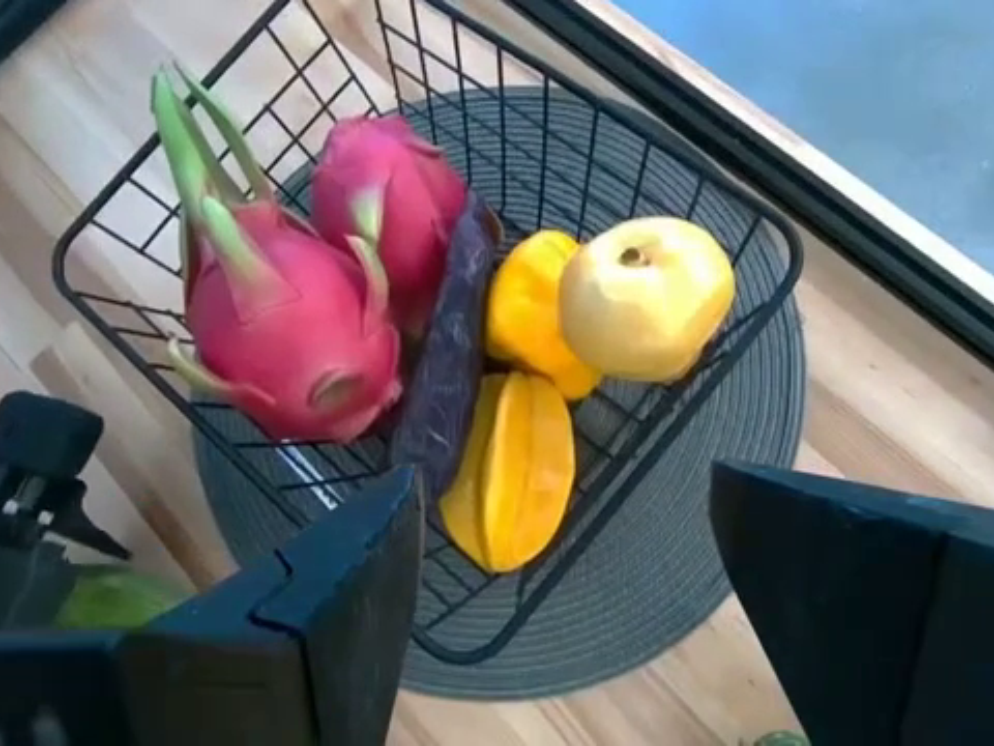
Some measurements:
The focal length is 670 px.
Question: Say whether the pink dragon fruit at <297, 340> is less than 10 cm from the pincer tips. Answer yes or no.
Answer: no

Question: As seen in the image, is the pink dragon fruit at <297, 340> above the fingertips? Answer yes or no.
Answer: yes

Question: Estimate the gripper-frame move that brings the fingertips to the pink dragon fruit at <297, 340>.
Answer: left 10.2 cm / down 3.1 cm / forward 17.8 cm

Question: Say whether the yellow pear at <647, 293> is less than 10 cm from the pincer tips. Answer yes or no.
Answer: no

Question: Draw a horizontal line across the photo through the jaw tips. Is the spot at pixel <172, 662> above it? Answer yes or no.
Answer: no

